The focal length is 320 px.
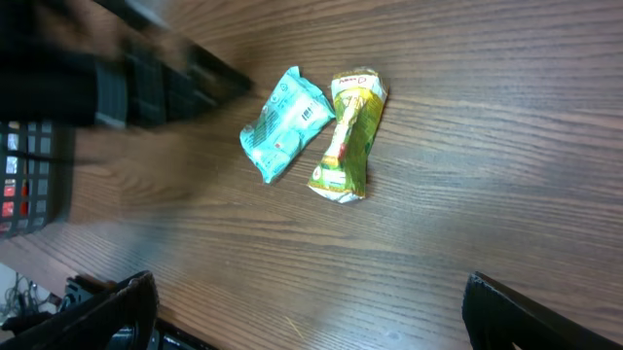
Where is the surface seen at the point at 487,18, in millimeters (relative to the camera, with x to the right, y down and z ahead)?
(178, -154, 312)

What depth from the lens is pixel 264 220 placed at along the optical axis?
41.4 centimetres

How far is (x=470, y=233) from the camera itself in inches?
12.27

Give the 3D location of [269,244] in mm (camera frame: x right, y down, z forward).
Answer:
(-51, 92, 409)

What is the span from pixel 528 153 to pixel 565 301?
136mm

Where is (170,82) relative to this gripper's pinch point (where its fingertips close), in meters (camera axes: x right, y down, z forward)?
(-0.110, -0.108, 0.157)

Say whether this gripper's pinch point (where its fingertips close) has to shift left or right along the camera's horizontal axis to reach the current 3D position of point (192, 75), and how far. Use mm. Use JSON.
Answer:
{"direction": "left", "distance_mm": 94}

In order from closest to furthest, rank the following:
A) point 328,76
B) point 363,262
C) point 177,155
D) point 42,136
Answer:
point 363,262
point 328,76
point 177,155
point 42,136

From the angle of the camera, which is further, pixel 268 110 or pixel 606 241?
pixel 268 110

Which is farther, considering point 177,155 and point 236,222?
point 177,155

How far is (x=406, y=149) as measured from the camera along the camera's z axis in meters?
0.341

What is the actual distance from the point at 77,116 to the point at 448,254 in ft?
1.151

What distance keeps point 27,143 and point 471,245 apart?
0.672 m

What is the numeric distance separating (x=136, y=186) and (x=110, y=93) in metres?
0.317

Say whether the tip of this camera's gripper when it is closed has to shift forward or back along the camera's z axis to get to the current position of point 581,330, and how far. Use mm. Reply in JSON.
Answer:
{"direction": "back", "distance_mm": 34}

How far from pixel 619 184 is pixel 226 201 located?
1.373 ft

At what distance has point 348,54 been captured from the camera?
372mm

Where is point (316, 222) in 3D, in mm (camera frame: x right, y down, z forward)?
(10, 59, 382)

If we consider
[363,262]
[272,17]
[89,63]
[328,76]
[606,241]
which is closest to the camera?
[89,63]

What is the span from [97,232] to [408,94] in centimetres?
56.6

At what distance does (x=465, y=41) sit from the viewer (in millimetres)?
319

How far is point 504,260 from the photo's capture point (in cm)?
29.8

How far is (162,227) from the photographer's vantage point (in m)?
0.493

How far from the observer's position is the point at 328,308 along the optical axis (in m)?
0.372

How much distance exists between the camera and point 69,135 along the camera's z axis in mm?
591

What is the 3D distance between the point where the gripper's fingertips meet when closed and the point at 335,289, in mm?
295

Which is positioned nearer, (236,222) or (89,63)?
(89,63)
